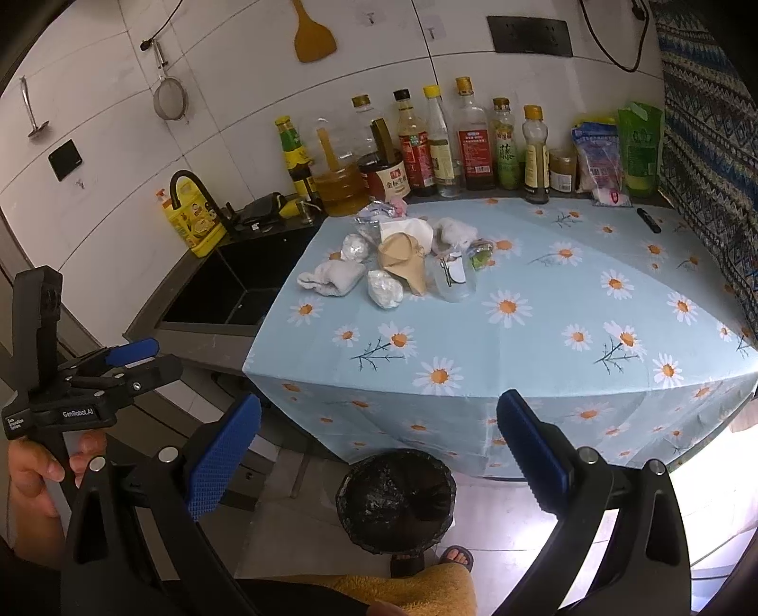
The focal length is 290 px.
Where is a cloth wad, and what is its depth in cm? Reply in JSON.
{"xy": [401, 253], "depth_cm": 38.2}
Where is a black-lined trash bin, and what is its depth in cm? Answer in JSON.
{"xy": [396, 499], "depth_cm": 62.7}
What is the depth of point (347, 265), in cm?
44.5
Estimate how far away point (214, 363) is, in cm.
44.9
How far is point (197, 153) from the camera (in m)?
0.69
